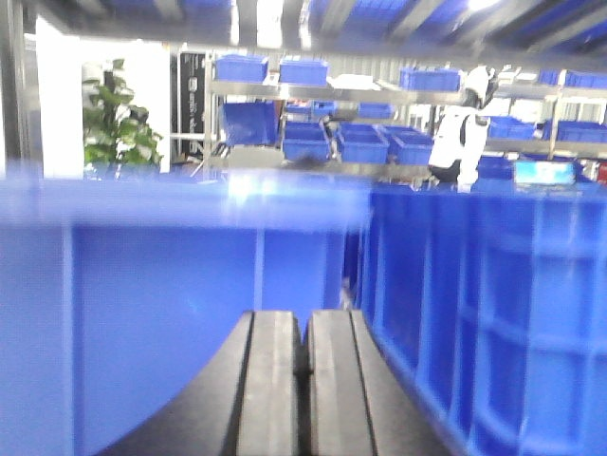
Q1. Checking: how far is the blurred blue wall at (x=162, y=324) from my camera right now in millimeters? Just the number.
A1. 236

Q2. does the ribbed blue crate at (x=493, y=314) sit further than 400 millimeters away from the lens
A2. no

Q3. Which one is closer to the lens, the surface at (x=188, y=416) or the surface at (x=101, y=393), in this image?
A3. surface at (x=188, y=416)

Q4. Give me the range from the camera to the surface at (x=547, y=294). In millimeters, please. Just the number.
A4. 236

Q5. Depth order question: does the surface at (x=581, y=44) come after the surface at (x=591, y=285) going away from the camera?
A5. yes

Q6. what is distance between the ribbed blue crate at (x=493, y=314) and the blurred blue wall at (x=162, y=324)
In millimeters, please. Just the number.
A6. 181

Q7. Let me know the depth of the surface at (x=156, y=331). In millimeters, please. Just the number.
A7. 236

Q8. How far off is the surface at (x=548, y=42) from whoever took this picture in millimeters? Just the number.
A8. 945

